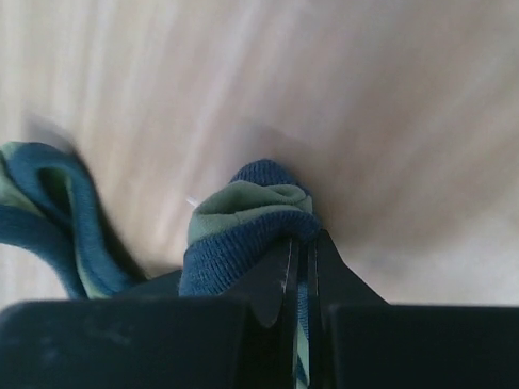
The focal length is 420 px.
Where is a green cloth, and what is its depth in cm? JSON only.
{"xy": [243, 200], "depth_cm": 12.9}
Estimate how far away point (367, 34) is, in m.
0.11
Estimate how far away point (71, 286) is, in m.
0.21
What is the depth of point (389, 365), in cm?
3.1
